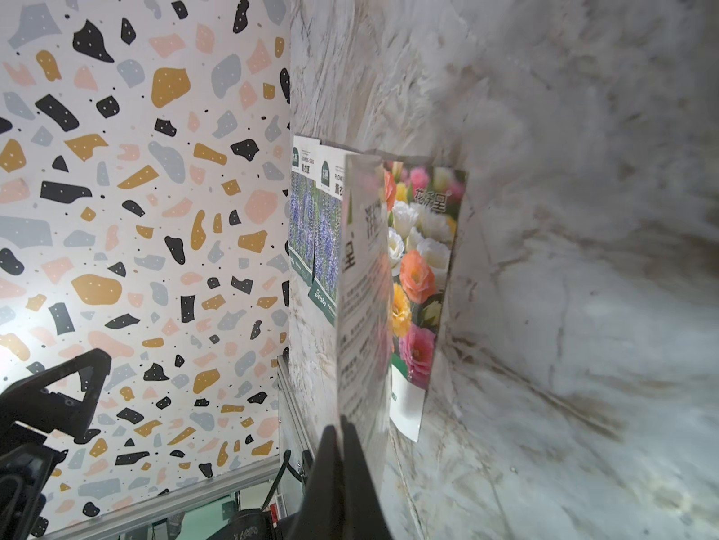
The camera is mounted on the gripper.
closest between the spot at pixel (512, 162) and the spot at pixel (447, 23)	The spot at pixel (512, 162)
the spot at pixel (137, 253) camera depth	475 mm
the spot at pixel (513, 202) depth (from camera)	137 mm
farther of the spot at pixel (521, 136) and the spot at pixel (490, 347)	The spot at pixel (490, 347)
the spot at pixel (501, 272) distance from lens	145 mm
